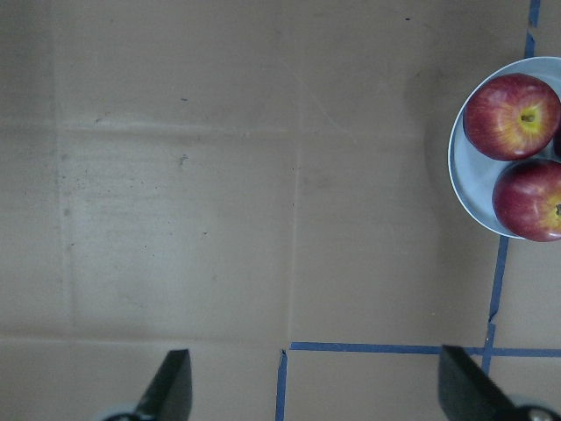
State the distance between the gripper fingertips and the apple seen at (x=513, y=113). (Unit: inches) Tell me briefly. Roughly 12.2in.
